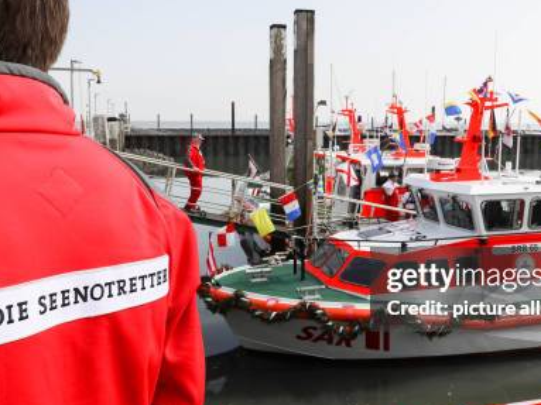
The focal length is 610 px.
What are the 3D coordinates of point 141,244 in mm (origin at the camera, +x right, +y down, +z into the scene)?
(-202, 67, 964)

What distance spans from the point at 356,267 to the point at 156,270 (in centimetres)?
808

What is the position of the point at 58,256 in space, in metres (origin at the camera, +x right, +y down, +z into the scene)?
(-0.29, 0.07, 0.83)

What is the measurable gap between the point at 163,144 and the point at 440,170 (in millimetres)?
26270

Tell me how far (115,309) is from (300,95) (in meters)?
10.5

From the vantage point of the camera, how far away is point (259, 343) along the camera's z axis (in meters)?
8.97

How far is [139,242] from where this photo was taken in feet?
3.14

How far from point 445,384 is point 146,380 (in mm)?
8102

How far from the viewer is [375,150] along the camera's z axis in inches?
497

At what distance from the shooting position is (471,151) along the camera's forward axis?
978 centimetres

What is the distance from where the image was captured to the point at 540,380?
8484mm

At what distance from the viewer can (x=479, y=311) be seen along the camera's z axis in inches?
343

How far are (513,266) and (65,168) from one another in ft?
29.6

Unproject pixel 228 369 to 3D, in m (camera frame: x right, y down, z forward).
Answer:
(-0.62, 2.44, 8.93)

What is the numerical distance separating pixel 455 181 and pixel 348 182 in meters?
4.39

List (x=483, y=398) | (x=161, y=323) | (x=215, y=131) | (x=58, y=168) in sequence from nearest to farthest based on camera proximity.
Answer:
(x=58, y=168) → (x=161, y=323) → (x=483, y=398) → (x=215, y=131)

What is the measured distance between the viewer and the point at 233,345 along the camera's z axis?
975cm

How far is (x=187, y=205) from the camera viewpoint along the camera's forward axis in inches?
474

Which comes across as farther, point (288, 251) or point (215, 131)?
point (215, 131)

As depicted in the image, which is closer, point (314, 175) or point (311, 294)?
point (311, 294)

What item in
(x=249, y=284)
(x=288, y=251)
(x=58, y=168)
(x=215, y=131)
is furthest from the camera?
(x=215, y=131)

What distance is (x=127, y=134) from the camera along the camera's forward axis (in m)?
37.6
